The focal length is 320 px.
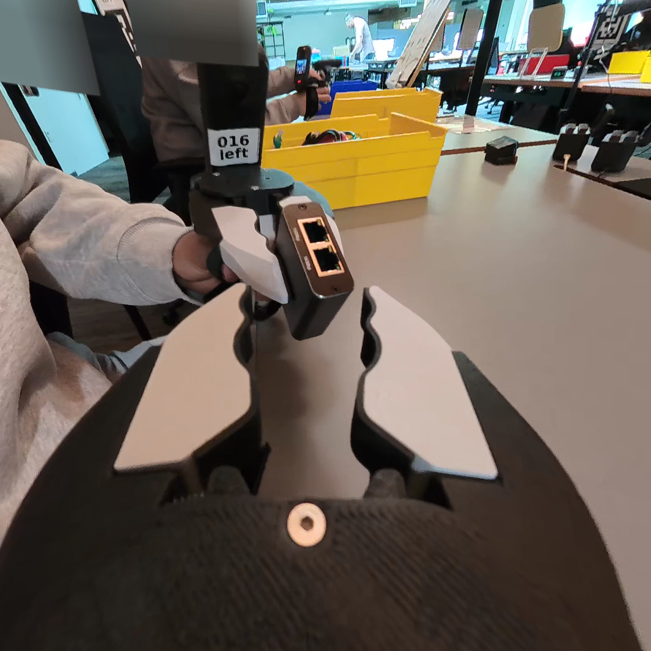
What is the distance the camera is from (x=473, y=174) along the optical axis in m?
0.617

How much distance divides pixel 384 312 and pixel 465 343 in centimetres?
19.2

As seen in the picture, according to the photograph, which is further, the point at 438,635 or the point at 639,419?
the point at 639,419

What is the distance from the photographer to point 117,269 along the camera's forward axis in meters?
0.294

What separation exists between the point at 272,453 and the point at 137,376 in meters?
0.144

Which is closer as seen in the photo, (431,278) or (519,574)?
(519,574)

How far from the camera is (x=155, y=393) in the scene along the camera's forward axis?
0.077 m

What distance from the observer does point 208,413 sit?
73 mm

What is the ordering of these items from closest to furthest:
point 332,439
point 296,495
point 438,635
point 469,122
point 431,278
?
1. point 438,635
2. point 296,495
3. point 332,439
4. point 431,278
5. point 469,122

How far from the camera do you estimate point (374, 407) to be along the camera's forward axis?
3.05 inches

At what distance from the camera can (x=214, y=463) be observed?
0.222 feet

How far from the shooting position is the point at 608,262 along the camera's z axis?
1.192ft

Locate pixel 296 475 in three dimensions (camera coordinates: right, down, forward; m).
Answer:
(-0.018, 0.090, 0.197)

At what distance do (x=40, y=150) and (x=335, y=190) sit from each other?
659 mm

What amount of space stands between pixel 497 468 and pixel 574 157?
2.690 ft

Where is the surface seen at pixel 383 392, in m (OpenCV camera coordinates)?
(0.014, 0.017, 0.081)

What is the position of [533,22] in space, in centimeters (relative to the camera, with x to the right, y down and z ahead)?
(138.5, -203.1, 206.8)

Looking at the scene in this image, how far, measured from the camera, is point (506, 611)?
1.82 inches

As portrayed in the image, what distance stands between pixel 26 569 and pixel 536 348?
31.0cm

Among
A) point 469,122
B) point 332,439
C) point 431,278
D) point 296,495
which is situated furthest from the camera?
point 469,122

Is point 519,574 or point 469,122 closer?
point 519,574

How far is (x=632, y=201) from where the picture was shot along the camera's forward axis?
1.593 ft

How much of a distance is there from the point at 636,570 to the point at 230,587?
0.688ft
